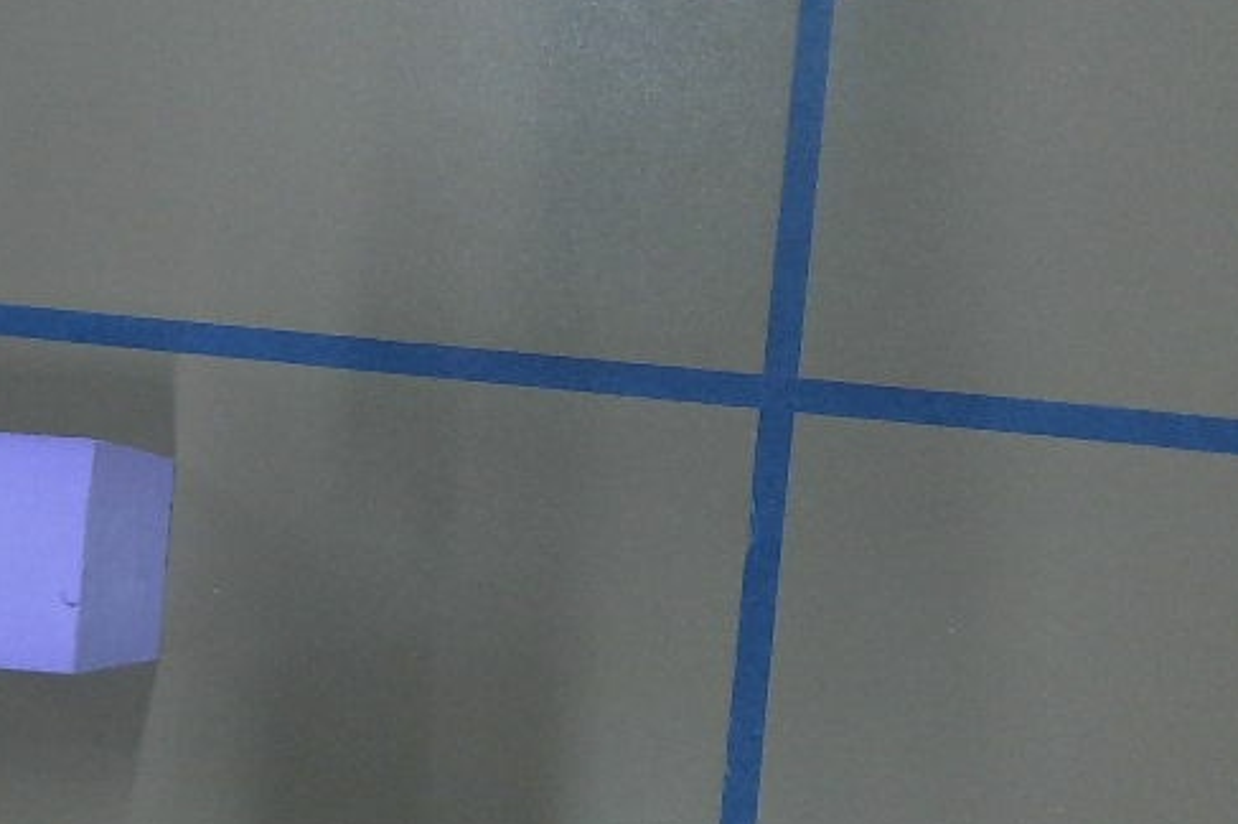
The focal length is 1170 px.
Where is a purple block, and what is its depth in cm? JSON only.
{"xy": [13, 553], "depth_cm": 30.4}
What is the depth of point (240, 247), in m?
0.371
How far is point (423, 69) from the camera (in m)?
0.370
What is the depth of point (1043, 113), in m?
0.349
